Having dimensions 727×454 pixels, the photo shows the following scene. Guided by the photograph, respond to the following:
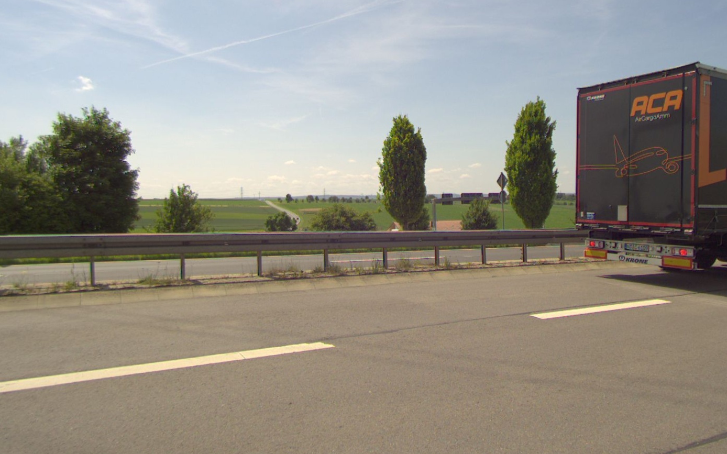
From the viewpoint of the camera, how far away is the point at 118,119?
1498 inches

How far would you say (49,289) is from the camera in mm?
7366

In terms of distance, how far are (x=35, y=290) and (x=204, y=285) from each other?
2241mm

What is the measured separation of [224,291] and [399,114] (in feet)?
79.7

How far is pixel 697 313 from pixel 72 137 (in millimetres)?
38505

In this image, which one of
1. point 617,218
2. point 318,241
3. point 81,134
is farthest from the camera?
point 81,134

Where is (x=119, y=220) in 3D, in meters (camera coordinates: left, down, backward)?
(18.13, -0.48, -38.69)

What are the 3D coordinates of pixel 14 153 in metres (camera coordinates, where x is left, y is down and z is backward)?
(23.07, -4.71, -34.31)

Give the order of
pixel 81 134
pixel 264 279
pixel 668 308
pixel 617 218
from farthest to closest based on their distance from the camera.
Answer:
pixel 81 134, pixel 617 218, pixel 264 279, pixel 668 308

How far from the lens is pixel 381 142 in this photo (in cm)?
3062

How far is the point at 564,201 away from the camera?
36.7 feet

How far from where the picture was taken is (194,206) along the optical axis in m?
40.4

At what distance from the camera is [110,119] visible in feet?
125

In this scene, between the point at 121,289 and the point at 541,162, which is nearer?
the point at 121,289

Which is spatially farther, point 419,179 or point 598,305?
point 419,179

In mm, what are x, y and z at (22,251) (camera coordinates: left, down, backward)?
(4806, 326, -7363)

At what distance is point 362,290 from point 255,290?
66.9 inches

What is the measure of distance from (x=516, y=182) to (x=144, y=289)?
3060cm

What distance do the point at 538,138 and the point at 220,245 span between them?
97.5 feet

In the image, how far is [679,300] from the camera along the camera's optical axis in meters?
8.03

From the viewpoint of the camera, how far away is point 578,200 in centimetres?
1135

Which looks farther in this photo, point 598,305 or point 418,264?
point 418,264

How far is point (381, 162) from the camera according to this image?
102 ft
